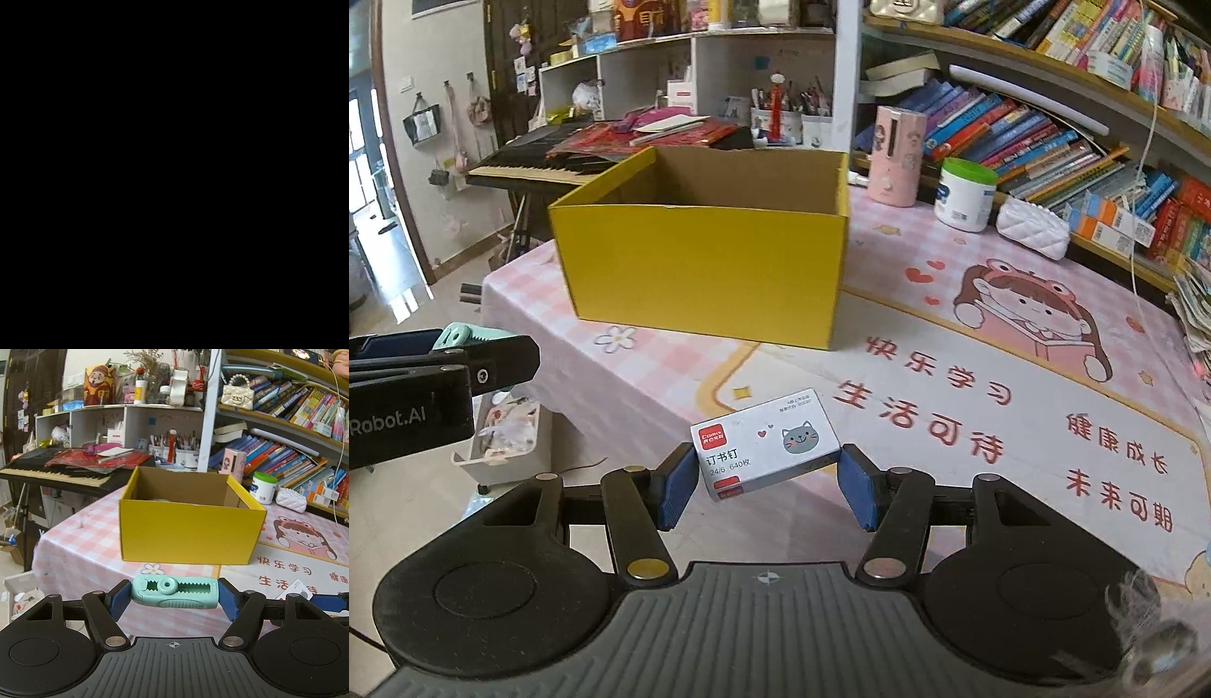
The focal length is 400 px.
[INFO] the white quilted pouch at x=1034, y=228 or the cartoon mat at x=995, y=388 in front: the cartoon mat
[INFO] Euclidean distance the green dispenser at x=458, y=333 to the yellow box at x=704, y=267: 0.189 m
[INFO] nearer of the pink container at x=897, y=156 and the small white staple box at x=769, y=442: the small white staple box
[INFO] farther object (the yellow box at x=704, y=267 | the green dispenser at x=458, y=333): the yellow box
